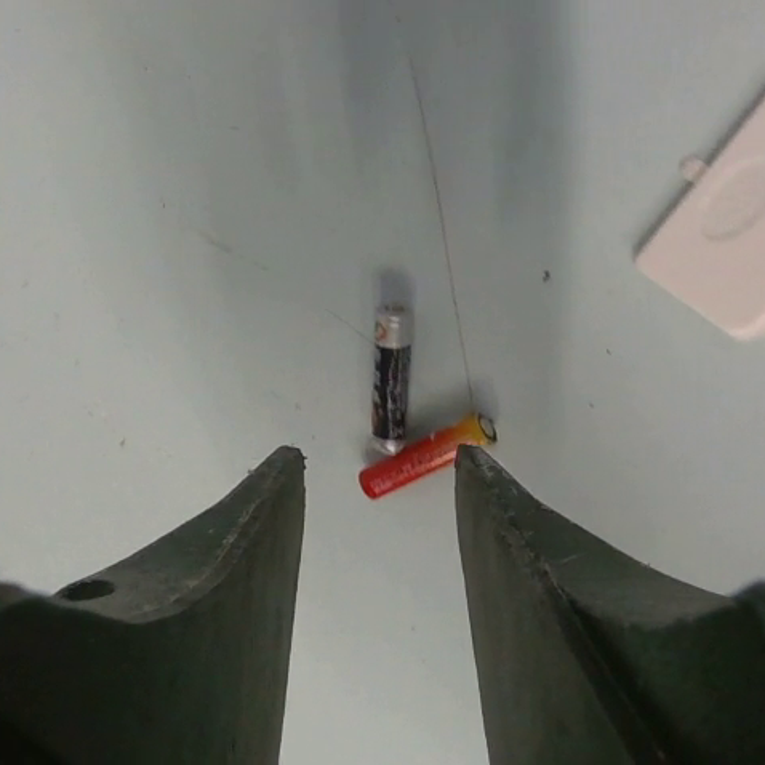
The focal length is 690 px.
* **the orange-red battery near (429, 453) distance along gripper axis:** 26 millimetres
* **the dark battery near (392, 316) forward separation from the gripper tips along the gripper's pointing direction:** 52 millimetres
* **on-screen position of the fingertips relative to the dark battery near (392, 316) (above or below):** below
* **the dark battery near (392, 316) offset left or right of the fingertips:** right: 3 millimetres
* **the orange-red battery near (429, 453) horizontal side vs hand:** right
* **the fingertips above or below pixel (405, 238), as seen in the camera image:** below
